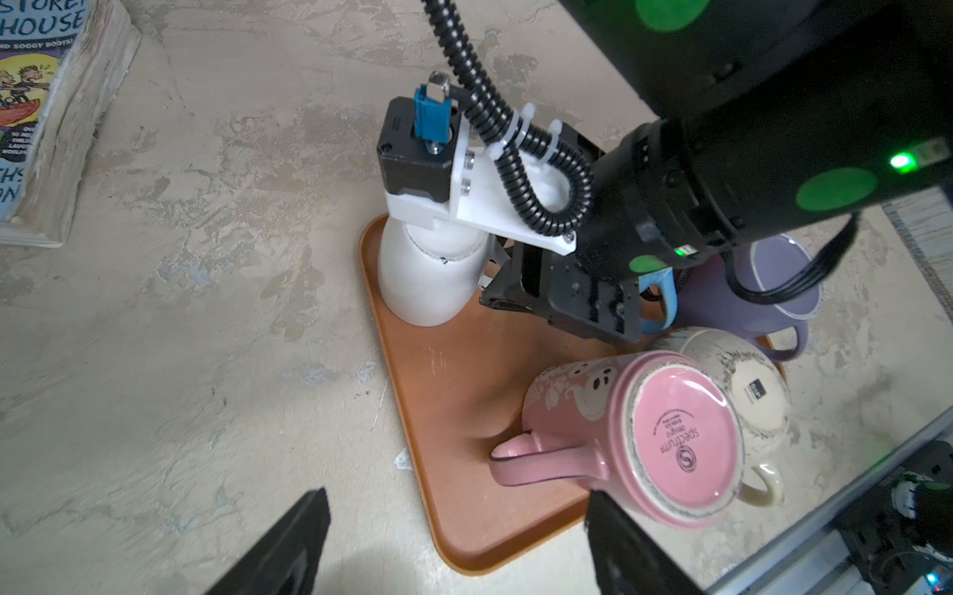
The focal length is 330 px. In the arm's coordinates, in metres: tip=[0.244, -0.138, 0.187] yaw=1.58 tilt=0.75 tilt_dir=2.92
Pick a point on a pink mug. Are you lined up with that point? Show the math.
Pink mug: at (630, 422)
Where the gripper would land if lowered vertically: (408, 418)
Error right in the picture ≈ 0.106 m
Error up in the picture ≈ 0.006 m
Picture right, in the arm's axes = (cos(yaw), sin(yaw)) = (cos(1.58), sin(1.58)) = (-0.009, 1.000)
Picture up, in the arm's axes = (-sin(yaw), cos(yaw)) = (-1.000, -0.009)
Move = error right × picture right + error up × picture up = 0.106 × (-0.009, 1.000) + 0.006 × (-1.000, -0.009) = (-0.007, 0.106) m
New position = tip + move = (0.244, -0.138) + (-0.007, 0.106) = (0.237, -0.032) m
Distance to move = √((-0.007)² + 0.106²) = 0.106 m
Lined up (within 0.02 m)? 0.106 ≥ 0.02, so no
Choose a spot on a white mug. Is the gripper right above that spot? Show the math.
White mug: at (432, 263)
Where the gripper would land if lowered vertically: (408, 418)
Error right in the picture ≈ 0.005 m
Error up in the picture ≈ 0.090 m
Picture right, in the arm's axes = (cos(yaw), sin(yaw)) = (cos(1.58), sin(1.58)) = (-0.009, 1.000)
Picture up, in the arm's axes = (-sin(yaw), cos(yaw)) = (-1.000, -0.009)
Move = error right × picture right + error up × picture up = 0.005 × (-0.009, 1.000) + 0.090 × (-1.000, -0.009) = (-0.090, 0.004) m
New position = tip + move = (0.244, -0.138) + (-0.090, 0.004) = (0.154, -0.134) m
Distance to move = √((-0.090)² + 0.004²) = 0.090 m
Lined up (within 0.02 m)? 0.090 ≥ 0.02, so no
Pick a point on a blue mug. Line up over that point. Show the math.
Blue mug: at (670, 302)
Where the gripper would land if lowered vertically: (408, 418)
Error right in the picture ≈ 0.196 m
Error up in the picture ≈ 0.080 m
Picture right, in the arm's axes = (cos(yaw), sin(yaw)) = (cos(1.58), sin(1.58)) = (-0.009, 1.000)
Picture up, in the arm's axes = (-sin(yaw), cos(yaw)) = (-1.000, -0.009)
Move = error right × picture right + error up × picture up = 0.196 × (-0.009, 1.000) + 0.080 × (-1.000, -0.009) = (-0.082, 0.195) m
New position = tip + move = (0.244, -0.138) + (-0.082, 0.195) = (0.162, 0.057) m
Distance to move = √((-0.082)² + 0.195²) = 0.212 m
Lined up before moving (within 0.02 m)? 0.212 ≥ 0.02, so no
